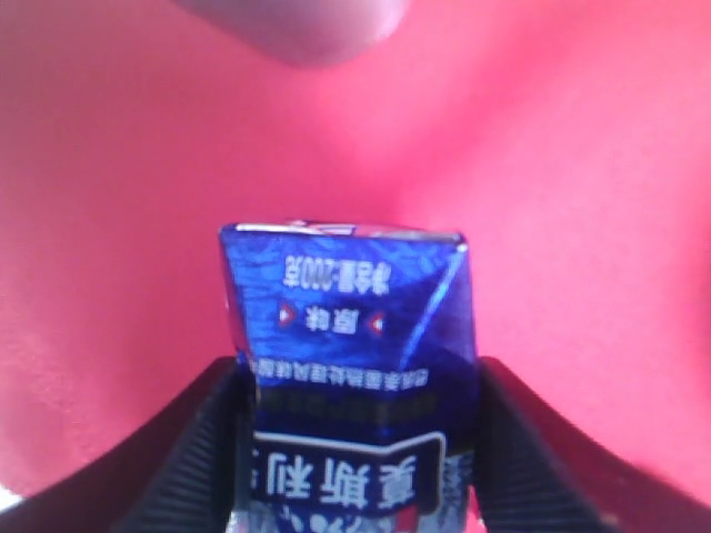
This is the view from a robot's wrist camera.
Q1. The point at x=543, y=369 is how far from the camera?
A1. 147 mm

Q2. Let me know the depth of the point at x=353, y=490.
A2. 91 mm

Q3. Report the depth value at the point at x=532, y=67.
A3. 144 mm

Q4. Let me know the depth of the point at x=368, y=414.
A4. 91 mm

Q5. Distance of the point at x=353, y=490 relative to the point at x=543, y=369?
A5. 76 mm

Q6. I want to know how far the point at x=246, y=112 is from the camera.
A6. 160 mm

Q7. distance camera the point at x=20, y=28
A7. 174 mm

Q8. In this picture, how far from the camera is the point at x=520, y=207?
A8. 146 mm

